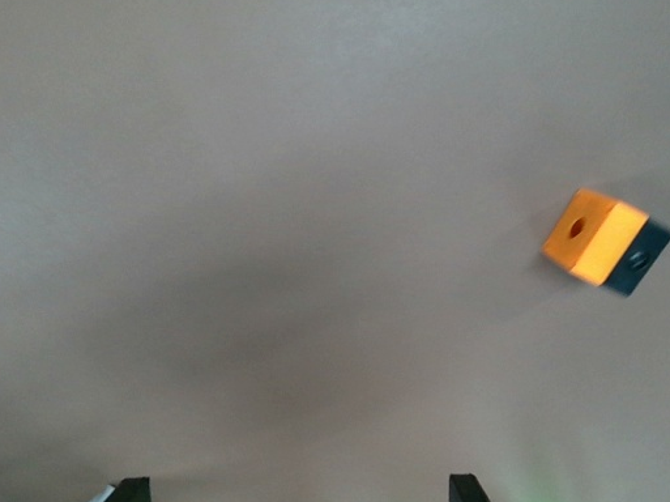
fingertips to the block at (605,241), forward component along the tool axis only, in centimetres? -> 29.4 centimetres or so.
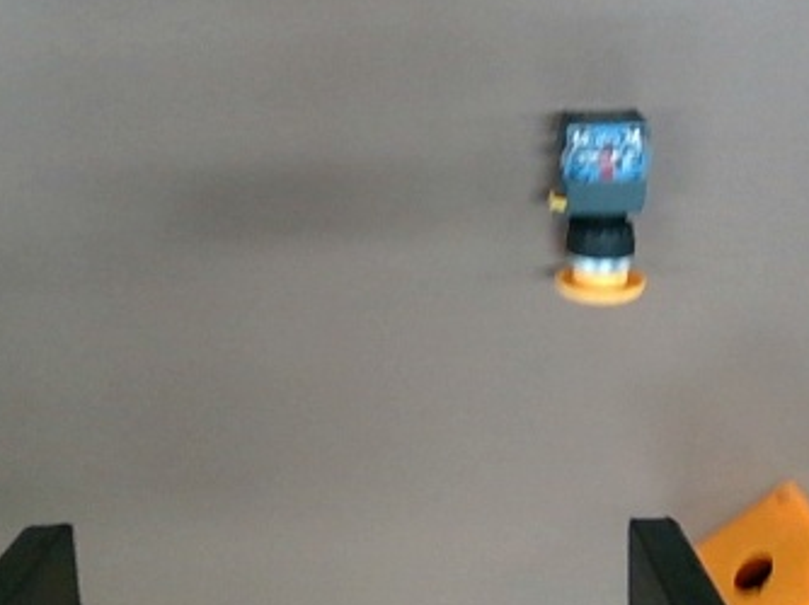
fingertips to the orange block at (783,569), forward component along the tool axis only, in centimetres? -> 23.6 centimetres or so.
